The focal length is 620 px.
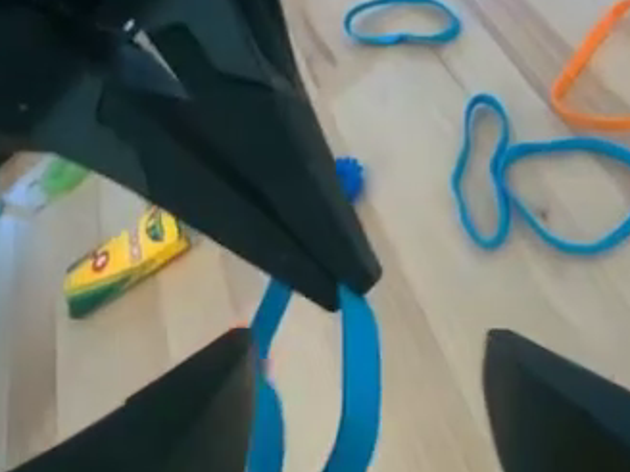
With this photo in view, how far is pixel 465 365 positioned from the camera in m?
0.25

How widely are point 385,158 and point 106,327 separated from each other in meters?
0.20

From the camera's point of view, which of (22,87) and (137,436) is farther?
(22,87)

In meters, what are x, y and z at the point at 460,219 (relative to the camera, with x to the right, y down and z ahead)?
(0.066, -0.007, 0.284)

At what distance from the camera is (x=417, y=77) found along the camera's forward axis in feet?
1.11

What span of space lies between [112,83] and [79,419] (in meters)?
0.31

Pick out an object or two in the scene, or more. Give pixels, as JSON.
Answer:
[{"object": "band", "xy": [325, 401]}]

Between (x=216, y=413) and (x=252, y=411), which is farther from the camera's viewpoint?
(x=252, y=411)

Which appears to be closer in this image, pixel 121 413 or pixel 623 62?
pixel 121 413

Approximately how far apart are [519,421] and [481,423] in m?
0.16

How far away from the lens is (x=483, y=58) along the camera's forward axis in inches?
12.55

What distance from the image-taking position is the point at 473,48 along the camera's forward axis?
12.79 inches

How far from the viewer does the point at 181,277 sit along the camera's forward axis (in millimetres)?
370

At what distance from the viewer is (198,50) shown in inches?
3.83

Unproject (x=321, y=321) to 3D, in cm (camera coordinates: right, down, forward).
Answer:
(0.3, 4.1, 30.0)

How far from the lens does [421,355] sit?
0.26 meters

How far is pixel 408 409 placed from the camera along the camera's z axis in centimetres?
25.6
